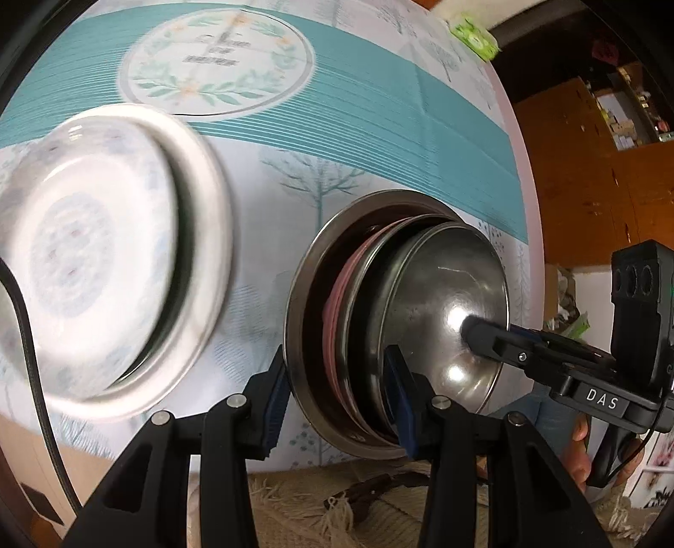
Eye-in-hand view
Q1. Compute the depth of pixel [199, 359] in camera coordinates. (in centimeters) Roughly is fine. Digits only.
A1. 15

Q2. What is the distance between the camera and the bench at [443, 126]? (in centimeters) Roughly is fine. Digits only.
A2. 28

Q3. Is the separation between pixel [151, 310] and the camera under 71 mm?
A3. No.

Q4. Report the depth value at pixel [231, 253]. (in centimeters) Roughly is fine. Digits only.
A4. 17

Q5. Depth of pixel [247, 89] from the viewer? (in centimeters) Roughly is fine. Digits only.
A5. 18

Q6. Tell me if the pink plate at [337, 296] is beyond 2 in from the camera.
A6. Yes.

